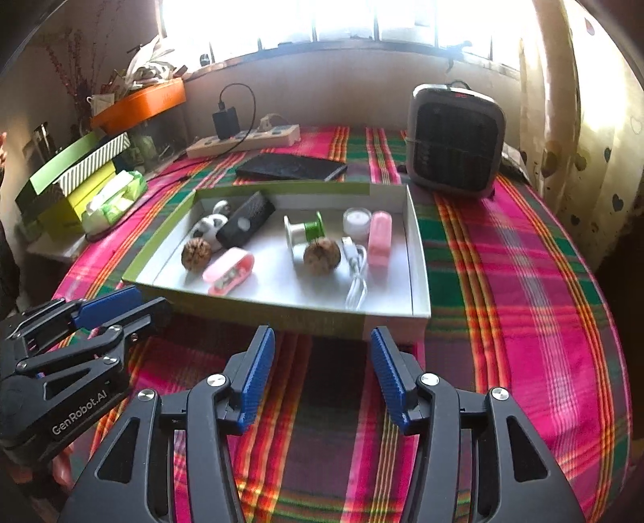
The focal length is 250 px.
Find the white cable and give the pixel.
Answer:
(356,274)

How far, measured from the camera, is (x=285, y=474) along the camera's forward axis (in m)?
0.10

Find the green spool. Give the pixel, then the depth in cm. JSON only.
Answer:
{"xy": [304, 231], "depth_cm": 20.0}

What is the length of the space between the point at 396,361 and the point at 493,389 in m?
0.04

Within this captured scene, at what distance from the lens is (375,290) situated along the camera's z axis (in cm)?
18.3

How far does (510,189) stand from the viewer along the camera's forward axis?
0.29 metres

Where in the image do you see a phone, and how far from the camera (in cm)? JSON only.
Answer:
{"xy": [290, 167], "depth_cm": 32.7}

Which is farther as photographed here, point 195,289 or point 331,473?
point 195,289

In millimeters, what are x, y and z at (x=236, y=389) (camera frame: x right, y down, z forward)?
(-28, 40, 73)

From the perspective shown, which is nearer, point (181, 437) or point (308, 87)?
point (181, 437)

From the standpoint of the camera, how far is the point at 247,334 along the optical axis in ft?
0.55

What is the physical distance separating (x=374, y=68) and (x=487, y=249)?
0.47 metres

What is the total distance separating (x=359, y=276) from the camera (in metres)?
0.18

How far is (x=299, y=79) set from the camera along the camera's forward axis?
0.45 m

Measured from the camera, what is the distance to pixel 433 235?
223mm

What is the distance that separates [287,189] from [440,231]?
0.16 meters

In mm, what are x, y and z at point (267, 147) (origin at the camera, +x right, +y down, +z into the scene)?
(-102, -235, 429)

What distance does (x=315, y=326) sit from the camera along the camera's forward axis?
149mm

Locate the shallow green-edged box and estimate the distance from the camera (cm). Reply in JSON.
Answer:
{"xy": [281, 316], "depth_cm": 14.7}

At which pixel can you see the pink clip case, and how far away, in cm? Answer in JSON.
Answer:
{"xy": [228, 270], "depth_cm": 18.2}

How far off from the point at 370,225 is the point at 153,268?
20.9 centimetres

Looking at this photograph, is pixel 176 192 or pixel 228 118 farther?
pixel 228 118
